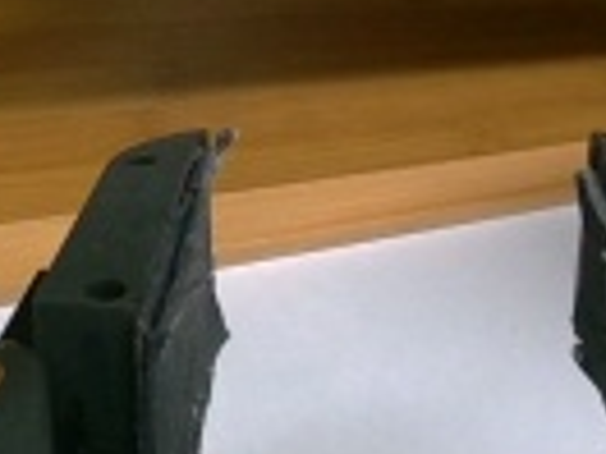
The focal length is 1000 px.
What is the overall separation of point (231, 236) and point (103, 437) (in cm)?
20.8

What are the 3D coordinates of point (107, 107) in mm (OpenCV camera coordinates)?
(-61, -38, 311)

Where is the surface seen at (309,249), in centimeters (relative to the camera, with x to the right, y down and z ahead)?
(0.2, 0.6, 30.0)

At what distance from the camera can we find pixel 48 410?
0.225 ft

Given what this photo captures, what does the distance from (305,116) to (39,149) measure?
89 mm

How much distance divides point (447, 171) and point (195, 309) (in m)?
0.243

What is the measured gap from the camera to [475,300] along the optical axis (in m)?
0.306

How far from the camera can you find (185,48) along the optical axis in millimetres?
340

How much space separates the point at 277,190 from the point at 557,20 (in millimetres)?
181

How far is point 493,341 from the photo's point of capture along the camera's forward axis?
29.7cm

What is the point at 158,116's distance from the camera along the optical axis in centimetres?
31.3

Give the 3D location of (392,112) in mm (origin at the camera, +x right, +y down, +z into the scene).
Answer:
(31, -41, 347)

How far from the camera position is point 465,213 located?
323mm

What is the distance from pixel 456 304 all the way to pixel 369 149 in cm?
6.2

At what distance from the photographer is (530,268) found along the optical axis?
1.053ft

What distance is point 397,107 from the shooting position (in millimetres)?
349

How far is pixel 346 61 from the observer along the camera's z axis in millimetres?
359
